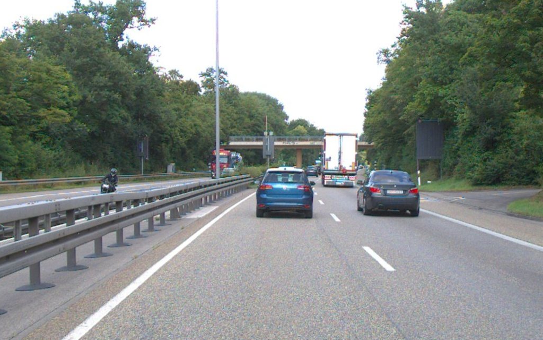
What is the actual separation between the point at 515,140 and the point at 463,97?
4017mm

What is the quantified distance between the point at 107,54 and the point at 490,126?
41.5 m

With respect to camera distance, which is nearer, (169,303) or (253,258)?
(169,303)

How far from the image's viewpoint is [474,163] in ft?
174

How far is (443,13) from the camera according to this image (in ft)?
226

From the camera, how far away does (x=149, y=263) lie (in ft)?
44.4

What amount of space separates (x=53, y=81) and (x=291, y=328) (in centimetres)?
5820

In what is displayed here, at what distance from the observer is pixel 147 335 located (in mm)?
7870

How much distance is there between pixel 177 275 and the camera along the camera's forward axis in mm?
12000

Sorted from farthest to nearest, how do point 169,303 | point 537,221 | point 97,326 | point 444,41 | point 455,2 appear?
point 455,2 > point 444,41 > point 537,221 > point 169,303 > point 97,326

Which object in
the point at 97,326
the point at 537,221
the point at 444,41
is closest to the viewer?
the point at 97,326

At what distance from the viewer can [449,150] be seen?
62.4 meters

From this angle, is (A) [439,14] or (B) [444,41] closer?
(B) [444,41]

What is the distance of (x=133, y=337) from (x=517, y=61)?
3087cm

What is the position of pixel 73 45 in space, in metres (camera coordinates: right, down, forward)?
(-17.96, -10.78, 78.37)

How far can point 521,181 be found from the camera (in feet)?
163

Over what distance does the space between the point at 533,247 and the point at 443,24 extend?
180ft

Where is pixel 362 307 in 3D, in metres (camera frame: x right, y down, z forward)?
(1.03, 1.46, 9.57)

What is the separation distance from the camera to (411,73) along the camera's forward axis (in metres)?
70.1

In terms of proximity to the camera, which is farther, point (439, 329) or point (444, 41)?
point (444, 41)

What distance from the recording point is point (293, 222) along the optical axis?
23.7 m

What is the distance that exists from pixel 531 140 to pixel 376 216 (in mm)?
25644

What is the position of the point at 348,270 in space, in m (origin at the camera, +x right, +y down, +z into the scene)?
(1.16, 1.44, 12.88)
